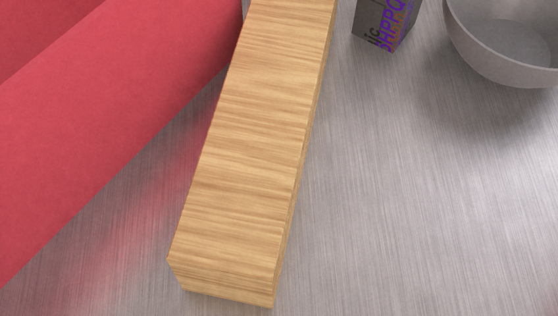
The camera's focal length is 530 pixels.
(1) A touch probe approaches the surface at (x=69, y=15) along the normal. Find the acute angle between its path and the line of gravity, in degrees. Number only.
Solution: 0
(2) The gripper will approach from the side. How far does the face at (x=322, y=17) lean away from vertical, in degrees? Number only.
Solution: 90
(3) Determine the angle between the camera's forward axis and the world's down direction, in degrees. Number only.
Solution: 29
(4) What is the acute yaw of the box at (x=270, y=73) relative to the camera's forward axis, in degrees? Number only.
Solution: 11
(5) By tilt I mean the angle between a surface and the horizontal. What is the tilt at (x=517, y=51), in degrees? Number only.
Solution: 0
